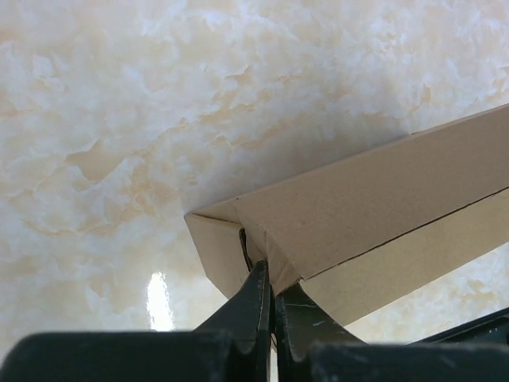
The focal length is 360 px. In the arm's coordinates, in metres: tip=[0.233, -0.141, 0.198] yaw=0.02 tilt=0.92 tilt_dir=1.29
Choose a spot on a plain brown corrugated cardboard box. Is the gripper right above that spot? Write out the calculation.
Plain brown corrugated cardboard box: at (364, 228)
Where the gripper would land: (202, 245)
Offset right in the image ≈ 0.016 m
Offset up in the image ≈ 0.018 m
Image right, in the arm's axes = (cos(yaw), sin(yaw)) = (cos(0.02), sin(0.02)) = (1.000, 0.020)
Image up, in the arm's axes = (-sin(yaw), cos(yaw)) = (-0.020, 1.000)
Move = offset right × image right + offset up × image up = 0.016 × (1.000, 0.020) + 0.018 × (-0.020, 1.000) = (0.016, 0.018) m
Goal = tip + move = (0.233, -0.141) + (0.016, 0.018) = (0.249, -0.123) m
Length of the move = √(0.016² + 0.018²) = 0.024 m
Lined up (within 0.02 m)? 0.024 ≥ 0.02, so no
